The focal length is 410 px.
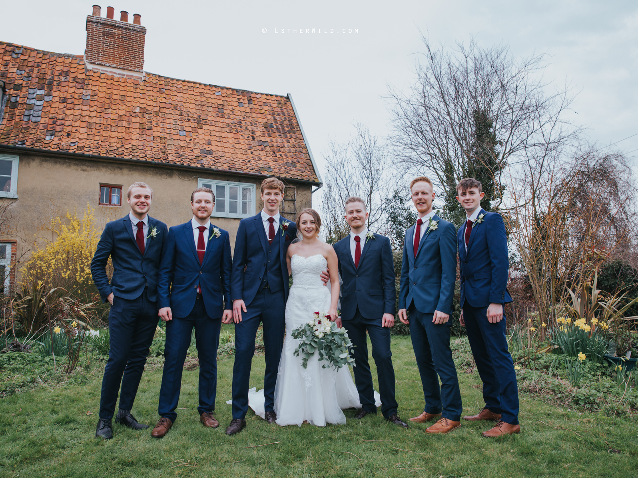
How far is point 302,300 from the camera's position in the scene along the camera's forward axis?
414 centimetres

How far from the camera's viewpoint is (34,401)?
4.53m

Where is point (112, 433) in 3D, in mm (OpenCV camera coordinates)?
(-1835, 1734, 3608)

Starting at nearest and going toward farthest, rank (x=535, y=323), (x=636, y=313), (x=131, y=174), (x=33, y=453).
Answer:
(x=33, y=453), (x=535, y=323), (x=636, y=313), (x=131, y=174)

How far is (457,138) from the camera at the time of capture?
52.6 feet

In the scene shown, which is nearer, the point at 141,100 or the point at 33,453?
the point at 33,453

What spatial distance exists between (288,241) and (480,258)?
1885 mm

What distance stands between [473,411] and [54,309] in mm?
6982

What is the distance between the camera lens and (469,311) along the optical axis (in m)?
3.90

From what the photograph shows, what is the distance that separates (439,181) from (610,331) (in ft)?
37.0

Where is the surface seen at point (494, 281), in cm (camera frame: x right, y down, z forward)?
(156, 38, 364)

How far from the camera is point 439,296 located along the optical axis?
150 inches

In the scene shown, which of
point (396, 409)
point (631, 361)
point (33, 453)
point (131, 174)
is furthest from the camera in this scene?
point (131, 174)

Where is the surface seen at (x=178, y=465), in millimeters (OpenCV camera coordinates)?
(-1059, 1708, 3063)

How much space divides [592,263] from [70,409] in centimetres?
793

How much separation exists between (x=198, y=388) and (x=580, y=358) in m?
4.58

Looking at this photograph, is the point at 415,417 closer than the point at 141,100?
Yes

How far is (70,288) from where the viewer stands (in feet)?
28.9

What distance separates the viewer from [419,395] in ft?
16.5

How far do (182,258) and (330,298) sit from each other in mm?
1532

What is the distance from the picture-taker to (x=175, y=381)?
380 cm

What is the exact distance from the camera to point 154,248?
3.81 m

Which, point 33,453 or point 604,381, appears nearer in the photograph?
point 33,453
